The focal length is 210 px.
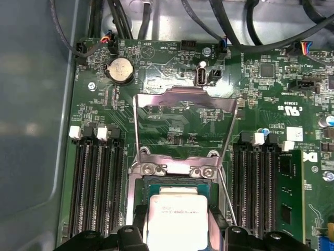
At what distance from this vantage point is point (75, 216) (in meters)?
0.158

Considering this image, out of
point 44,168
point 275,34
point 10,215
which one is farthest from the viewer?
point 275,34

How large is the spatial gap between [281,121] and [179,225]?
11.6 centimetres

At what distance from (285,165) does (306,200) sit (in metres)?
0.041

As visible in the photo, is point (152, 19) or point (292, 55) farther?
point (152, 19)

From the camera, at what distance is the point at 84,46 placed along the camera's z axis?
0.559ft

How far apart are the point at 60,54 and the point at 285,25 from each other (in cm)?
20.1

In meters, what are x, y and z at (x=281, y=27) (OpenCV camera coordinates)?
(0.110, -0.095, 0.194)

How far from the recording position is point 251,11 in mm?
187

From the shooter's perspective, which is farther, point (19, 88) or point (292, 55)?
point (292, 55)

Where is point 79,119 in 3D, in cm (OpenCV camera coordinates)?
(-7.1, -0.7, 16.9)

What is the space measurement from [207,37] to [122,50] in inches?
3.09

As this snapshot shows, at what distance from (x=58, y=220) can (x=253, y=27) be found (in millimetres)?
230

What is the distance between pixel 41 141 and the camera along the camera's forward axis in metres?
0.137

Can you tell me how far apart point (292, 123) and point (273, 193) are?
5.9 cm

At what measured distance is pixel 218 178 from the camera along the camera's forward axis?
0.529 feet

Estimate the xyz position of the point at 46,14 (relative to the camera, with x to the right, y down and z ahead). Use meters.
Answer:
(-0.079, -0.074, 0.134)

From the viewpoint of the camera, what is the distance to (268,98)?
0.172 metres

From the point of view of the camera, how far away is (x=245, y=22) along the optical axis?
19.4cm

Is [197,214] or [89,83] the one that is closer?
[197,214]

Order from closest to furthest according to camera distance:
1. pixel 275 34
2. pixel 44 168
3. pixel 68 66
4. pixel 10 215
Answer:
pixel 10 215
pixel 44 168
pixel 68 66
pixel 275 34

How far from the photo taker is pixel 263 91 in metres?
0.173

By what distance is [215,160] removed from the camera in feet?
0.534
